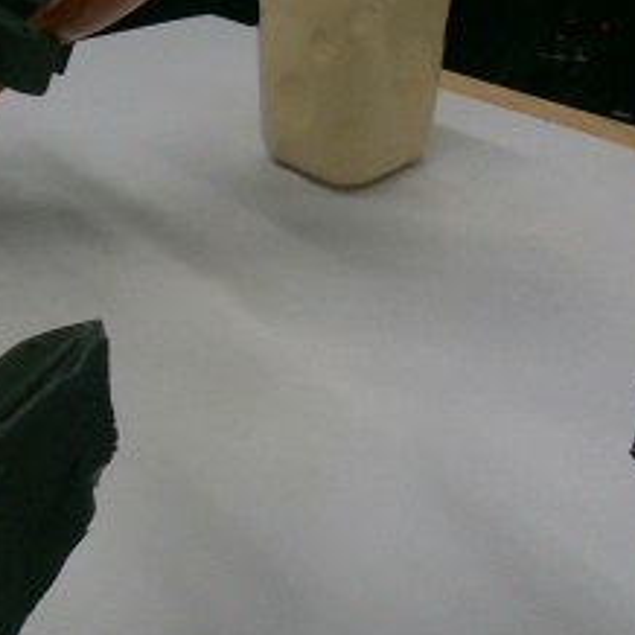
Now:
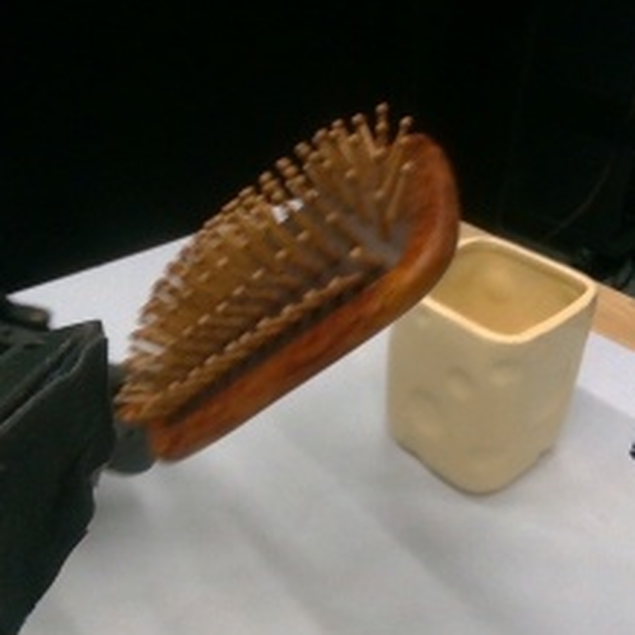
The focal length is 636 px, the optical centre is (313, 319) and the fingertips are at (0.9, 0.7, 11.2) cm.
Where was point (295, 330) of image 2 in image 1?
out of view
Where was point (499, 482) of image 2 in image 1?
[370, 174]
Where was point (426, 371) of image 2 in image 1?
[291, 48]
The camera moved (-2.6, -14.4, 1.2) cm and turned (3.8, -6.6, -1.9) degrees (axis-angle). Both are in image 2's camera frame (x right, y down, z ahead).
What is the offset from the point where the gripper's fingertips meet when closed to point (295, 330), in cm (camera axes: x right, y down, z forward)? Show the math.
Match in image 1: out of view, so can't triangulate
Depth ≈ 17.4 cm
Right of the camera = (x - centre x) · depth / focal length = (295 - 313) · 17.4 / 636 = -0.5 cm
Down from the camera = (y - centre y) · depth / focal length = (330 - 319) · 17.4 / 636 = 0.3 cm
From the fingertips = (right, down, depth) - fingertips = (-0.5, 0.3, 17.4) - (0.9, 0.7, 11.2) = (-1.4, -0.4, 6.2) cm
Would closing now pinch that exact spot? no
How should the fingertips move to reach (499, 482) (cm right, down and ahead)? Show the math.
Match in image 1: (370, 174)
Lens distortion: small
With the camera's turn undone = (370, 174) rotated by (-3.8, 6.6, 1.9) degrees = (448, 219)
Disparity in y = 219 - 482 = -263 px
Pixels from centre = 219 - 319 = -100 px
Depth = (focal length · move down - pixels from centre · move ahead) / disparity = (636 · (-14.4) - (-100) · 1.2) / (-263) = (-9158.4 - (-120)) / (-263) = -9038.4 / (-263) = 34.4 cm
Right of the camera = (x - centre x) · depth / focal length = (499 - 313) · 34.4 / 636 = 10.1 cm
Down from the camera = (y - centre y) · depth / focal length = (482 - 319) · 34.4 / 636 = 8.8 cm
From the fingertips = (right, down, depth) - fingertips = (10.1, 8.8, 34.4) - (0.9, 0.7, 11.2) = (9.2, 8.1, 23.2) cm
Would closing now pinch that exact spot? no
